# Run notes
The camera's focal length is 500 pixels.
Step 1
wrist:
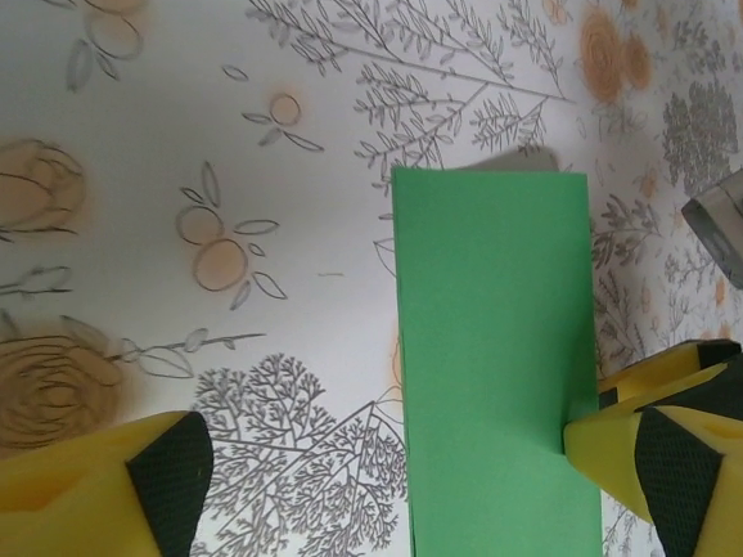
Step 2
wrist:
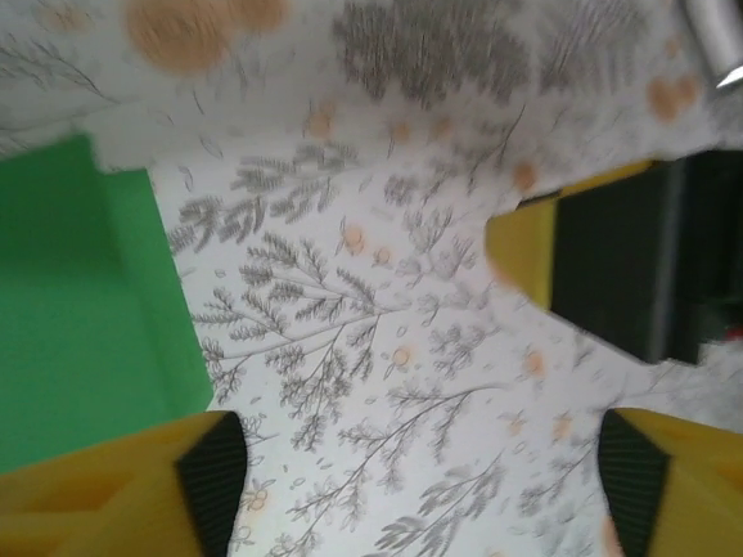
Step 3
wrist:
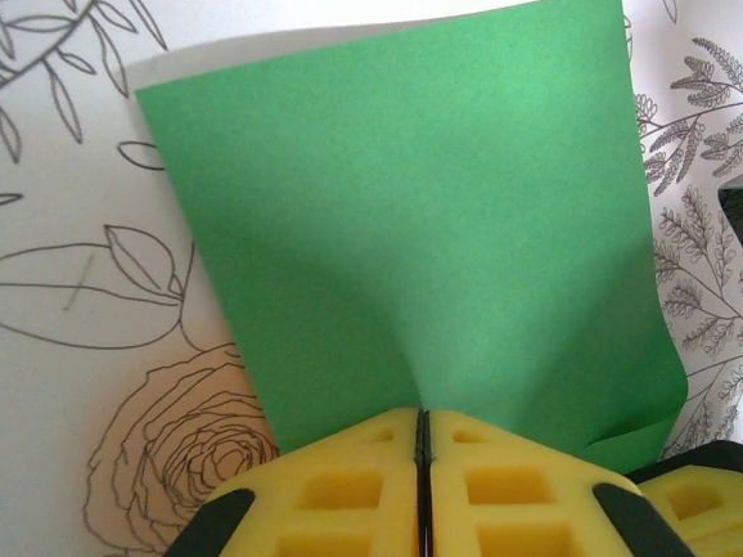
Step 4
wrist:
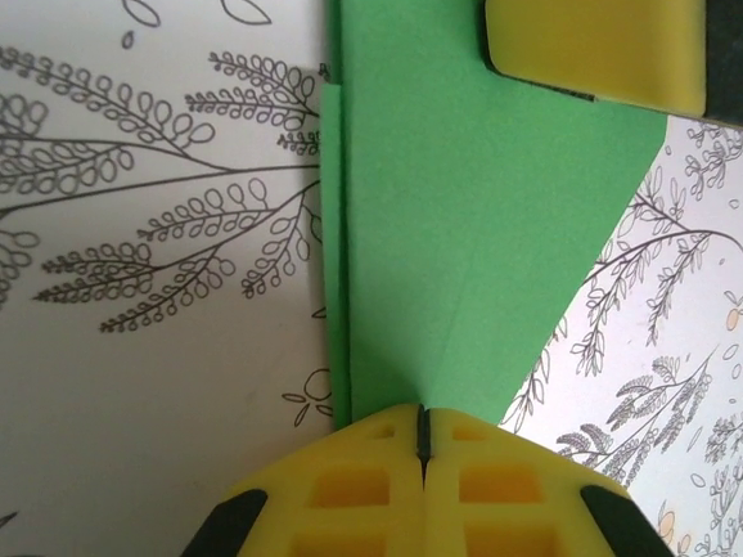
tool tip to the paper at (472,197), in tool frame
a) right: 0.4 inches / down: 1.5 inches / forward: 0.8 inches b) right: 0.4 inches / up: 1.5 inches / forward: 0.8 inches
b
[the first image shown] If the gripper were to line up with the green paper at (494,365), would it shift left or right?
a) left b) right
b
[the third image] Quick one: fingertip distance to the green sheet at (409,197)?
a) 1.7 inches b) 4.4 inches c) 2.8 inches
a
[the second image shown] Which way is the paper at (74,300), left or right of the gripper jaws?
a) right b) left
b
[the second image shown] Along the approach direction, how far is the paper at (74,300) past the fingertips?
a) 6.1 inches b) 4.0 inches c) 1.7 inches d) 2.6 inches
b
